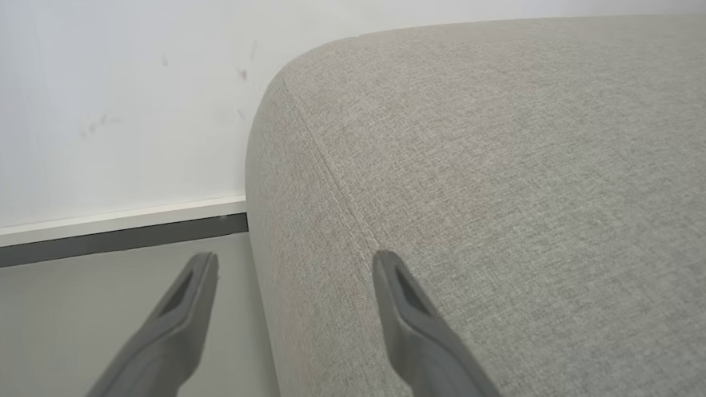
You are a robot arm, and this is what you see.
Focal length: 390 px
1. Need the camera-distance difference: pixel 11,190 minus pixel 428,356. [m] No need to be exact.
0.40 m
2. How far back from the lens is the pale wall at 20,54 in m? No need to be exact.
0.40 m
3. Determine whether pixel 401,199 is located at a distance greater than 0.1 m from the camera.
yes
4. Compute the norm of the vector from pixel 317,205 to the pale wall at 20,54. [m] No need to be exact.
0.42 m
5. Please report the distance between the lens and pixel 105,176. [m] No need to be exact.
0.50 m
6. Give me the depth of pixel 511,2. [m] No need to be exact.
0.54 m
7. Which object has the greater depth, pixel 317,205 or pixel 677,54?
pixel 677,54
